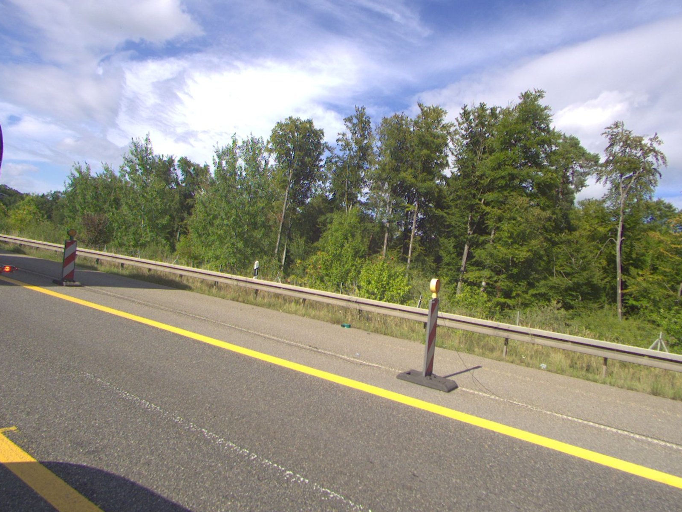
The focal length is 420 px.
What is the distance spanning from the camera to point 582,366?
29.6 feet

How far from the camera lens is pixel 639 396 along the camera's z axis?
6.86 metres

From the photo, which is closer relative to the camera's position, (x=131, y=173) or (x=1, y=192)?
(x=1, y=192)

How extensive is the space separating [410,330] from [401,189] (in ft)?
183

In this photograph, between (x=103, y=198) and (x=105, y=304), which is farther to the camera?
(x=103, y=198)

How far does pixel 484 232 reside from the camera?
55.0 meters

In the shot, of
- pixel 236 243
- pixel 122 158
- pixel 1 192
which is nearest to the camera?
pixel 1 192

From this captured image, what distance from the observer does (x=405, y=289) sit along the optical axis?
20.4 meters

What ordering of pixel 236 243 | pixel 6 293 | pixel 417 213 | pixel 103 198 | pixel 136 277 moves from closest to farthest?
pixel 6 293 < pixel 136 277 < pixel 236 243 < pixel 103 198 < pixel 417 213

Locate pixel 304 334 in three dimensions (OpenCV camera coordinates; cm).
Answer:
(-76, 159, 886)

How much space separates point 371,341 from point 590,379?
436 cm

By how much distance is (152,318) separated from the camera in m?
8.50

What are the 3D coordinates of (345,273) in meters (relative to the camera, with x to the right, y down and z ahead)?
(0.23, 0.92, 22.82)

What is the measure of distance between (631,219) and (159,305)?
158ft

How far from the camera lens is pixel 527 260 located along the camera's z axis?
37.4 m

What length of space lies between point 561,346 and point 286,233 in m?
71.2

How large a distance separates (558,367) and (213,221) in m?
30.1

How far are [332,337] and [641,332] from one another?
15.7 metres

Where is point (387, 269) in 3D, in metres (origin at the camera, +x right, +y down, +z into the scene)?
(2.42, 0.69, 21.85)

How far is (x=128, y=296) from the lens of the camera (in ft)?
36.8

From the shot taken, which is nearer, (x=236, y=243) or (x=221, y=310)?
(x=221, y=310)

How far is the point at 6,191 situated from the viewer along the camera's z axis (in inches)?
439

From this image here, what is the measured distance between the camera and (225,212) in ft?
94.5
